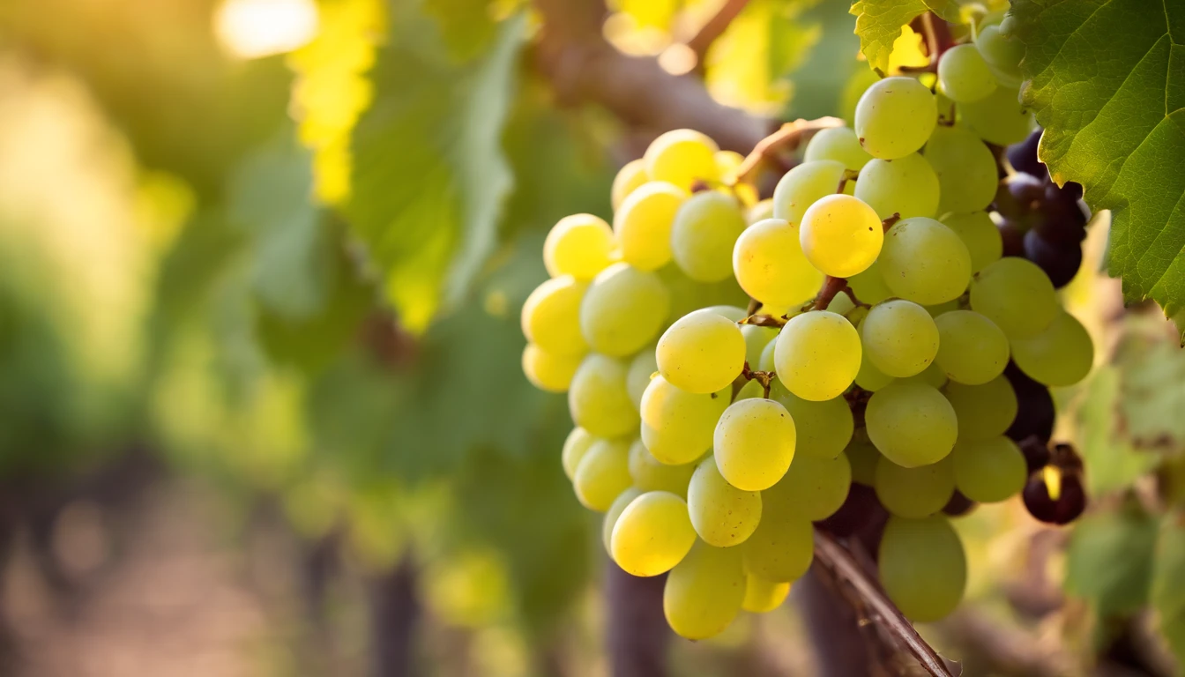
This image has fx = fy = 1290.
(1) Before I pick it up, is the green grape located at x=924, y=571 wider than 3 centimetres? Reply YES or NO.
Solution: NO.
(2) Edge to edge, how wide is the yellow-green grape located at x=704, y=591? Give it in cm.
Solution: 1.6 centimetres.
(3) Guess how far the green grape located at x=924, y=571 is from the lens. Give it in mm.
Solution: 268 millimetres.
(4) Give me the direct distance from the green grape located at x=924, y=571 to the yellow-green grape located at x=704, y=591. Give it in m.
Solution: 0.047 metres.
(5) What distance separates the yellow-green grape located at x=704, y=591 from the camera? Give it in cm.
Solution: 26.2 centimetres.
